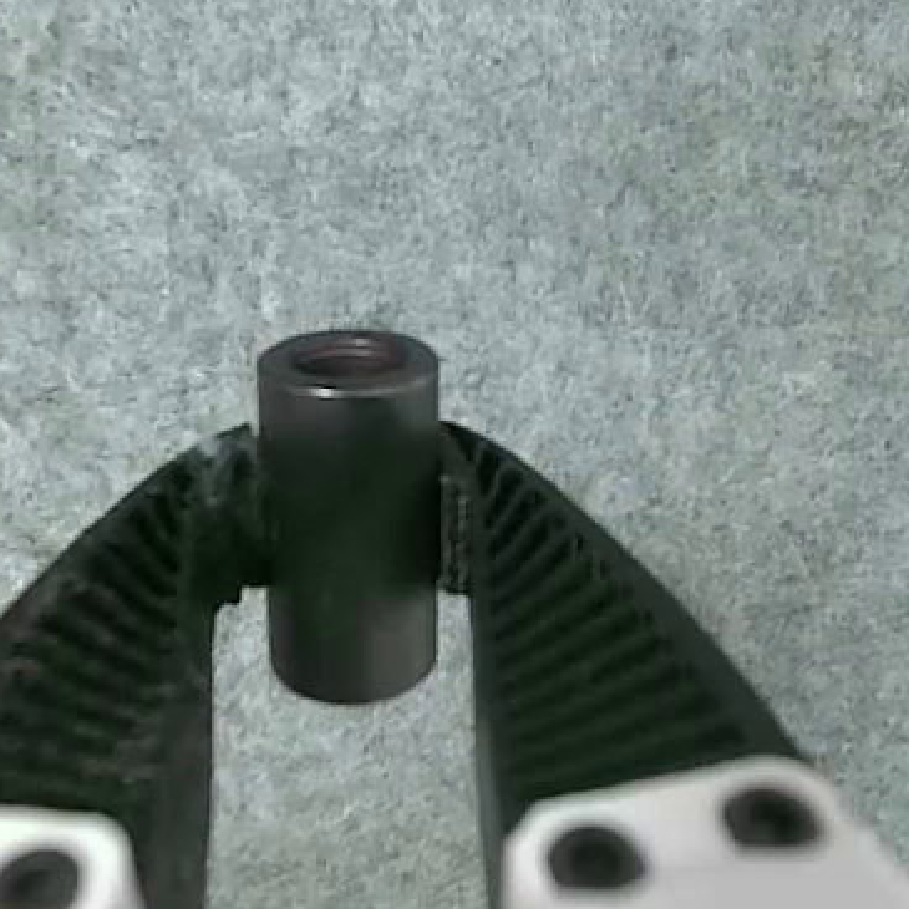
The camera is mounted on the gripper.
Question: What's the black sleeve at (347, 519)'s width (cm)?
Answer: 2.1

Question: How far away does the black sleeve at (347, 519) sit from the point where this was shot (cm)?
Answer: 12.5

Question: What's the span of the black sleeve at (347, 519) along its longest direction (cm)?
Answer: 4.4

